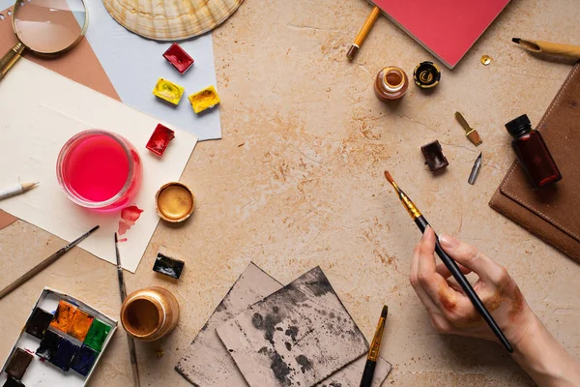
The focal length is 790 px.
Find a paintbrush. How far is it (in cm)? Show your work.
Pixel: (450, 264)
Edges: (385, 171), (512, 351)
Span in the image = sqrt((512 - 385)**2 + (351 - 171)**2) = 220 px
Actual span ~ 17.7 cm
Depth = focal length * actual span / span in the image = 790 * 17.7 / 220 = 63.6 cm
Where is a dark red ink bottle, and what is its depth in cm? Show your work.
Pixel: (533, 153)
Edges: (514, 119), (549, 183)
Span in the image = sqrt((549 - 514)**2 + (183 - 119)**2) = 73 px
Actual span ~ 6.3 cm
Depth = focal length * actual span / span in the image = 790 * 6.3 / 73 = 68.2 cm
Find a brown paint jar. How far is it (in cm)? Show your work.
Pixel: (149, 313)
Edges: (122, 324), (177, 303)
Span in the image = sqrt((177 - 122)**2 + (324 - 303)**2) = 59 px
Actual span ~ 5.0 cm
Depth = focal length * actual span / span in the image = 790 * 5.0 / 59 = 66.9 cm
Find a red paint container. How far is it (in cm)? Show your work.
Pixel: (100, 169)
Edges: (58, 155), (140, 184)
Span in the image = sqrt((140 - 58)**2 + (184 - 155)**2) = 87 px
Actual span ~ 7.6 cm
Depth = focal length * actual span / span in the image = 790 * 7.6 / 87 = 69.0 cm
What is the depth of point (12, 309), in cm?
70.4
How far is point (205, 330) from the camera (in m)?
0.696
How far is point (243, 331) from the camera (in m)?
0.690
